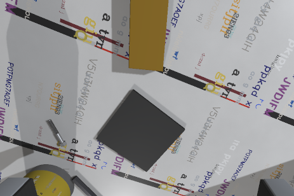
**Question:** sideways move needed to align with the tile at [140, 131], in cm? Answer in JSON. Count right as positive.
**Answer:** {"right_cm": -2.8}

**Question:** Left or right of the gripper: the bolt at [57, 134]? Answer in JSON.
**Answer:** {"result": "left"}

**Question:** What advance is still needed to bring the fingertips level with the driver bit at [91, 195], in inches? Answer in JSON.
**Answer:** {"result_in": 7.5}

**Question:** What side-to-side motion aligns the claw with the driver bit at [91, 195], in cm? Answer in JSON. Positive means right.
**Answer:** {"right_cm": -10.6}

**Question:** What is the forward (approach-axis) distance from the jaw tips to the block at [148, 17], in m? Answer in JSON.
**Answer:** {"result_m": 0.174}

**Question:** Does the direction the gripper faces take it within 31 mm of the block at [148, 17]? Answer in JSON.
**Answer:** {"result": false}

